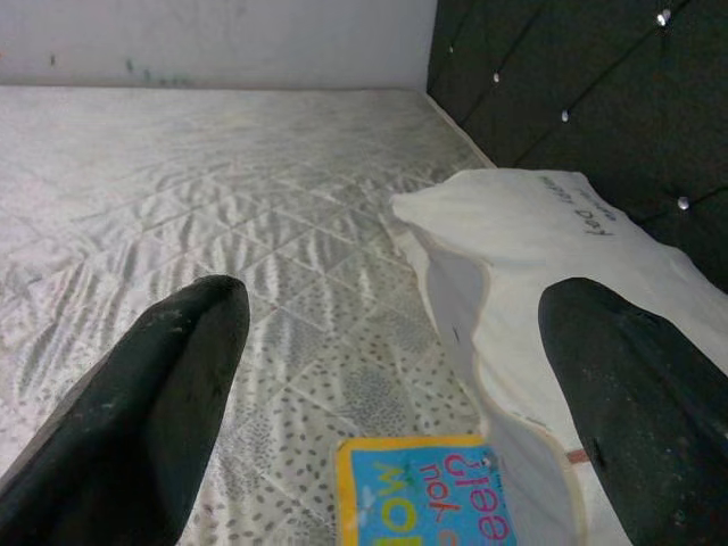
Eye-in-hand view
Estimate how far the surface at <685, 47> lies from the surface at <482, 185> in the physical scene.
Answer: Roughly 0.292 metres
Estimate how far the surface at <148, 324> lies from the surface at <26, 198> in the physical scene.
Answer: Roughly 0.925 metres
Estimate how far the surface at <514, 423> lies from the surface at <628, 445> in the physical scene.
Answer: Roughly 0.372 metres
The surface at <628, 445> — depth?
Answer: Roughly 0.072 metres
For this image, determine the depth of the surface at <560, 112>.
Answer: Roughly 0.807 metres
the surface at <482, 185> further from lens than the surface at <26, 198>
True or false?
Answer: False
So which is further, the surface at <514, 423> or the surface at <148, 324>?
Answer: The surface at <514, 423>
